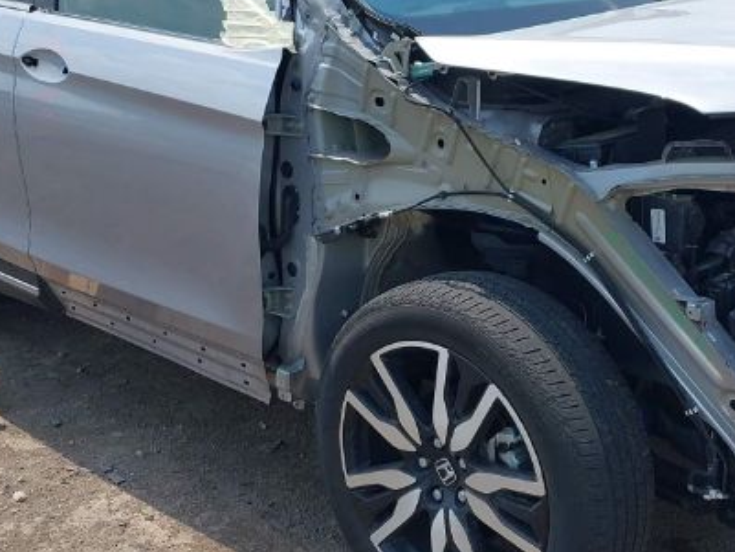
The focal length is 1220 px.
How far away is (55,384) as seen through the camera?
4.76 meters

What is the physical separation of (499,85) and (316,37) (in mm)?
539

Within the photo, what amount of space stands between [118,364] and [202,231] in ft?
5.47

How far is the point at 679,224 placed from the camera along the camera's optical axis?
269cm

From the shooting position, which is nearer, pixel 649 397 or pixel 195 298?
pixel 649 397

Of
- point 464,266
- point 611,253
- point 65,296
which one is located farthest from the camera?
point 65,296

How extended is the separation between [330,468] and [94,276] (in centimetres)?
110

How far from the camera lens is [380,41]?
118 inches

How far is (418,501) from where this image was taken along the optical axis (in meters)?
3.05

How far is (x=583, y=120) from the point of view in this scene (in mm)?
2831

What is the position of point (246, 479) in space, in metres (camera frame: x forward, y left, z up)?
(3.94, 0.38, -0.64)

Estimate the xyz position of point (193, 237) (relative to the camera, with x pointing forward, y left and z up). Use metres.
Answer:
(3.43, 0.48, 0.11)

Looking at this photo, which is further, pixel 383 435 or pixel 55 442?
pixel 55 442

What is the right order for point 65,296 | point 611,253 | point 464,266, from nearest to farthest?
point 611,253, point 464,266, point 65,296

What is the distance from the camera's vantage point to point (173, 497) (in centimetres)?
385

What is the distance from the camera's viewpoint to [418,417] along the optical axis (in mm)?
2978

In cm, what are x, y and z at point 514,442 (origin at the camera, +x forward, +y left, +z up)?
(285, -34, -39)

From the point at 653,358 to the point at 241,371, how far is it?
1237mm

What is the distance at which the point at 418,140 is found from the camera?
295 centimetres

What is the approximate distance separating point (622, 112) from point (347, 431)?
42.1 inches

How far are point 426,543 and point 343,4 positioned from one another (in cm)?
138

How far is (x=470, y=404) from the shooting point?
289 centimetres
